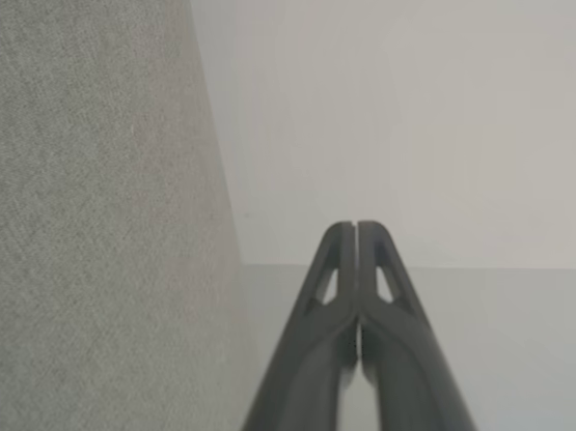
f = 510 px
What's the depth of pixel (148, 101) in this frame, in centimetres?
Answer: 29.0
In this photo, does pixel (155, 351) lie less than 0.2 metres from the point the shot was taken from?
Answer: No.
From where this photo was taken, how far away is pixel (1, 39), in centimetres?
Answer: 18.0
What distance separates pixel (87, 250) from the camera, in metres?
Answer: 0.241
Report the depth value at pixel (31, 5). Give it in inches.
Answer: 7.6
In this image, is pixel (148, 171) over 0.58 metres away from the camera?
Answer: No.
